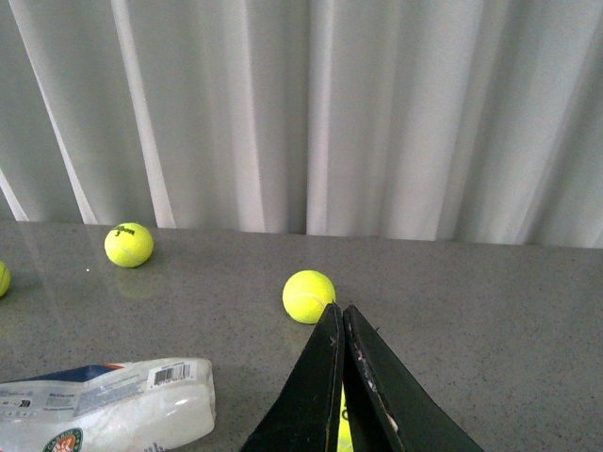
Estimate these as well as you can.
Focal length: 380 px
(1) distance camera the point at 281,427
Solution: It's about 6 centimeters away.
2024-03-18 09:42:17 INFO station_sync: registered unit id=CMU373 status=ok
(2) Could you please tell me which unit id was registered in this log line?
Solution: The registered unit id is CMU373.
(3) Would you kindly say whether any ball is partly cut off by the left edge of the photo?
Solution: Yes, one is.
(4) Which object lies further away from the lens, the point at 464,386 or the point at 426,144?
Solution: Probably the point at 426,144.
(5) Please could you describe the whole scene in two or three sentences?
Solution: Several yellow-green tennis balls rest on a dark grey surface, with a white and navy container lying at the lower left. Black gripper fingers reach in from the bottom of the view, hiding part of one ball. A pale curtain hangs in folds across the background.
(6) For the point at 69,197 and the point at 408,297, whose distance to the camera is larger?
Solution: That would be the point at 69,197.
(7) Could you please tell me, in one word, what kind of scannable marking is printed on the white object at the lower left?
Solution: Barcode
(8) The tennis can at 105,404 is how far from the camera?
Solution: Looks like 31 centimeters.
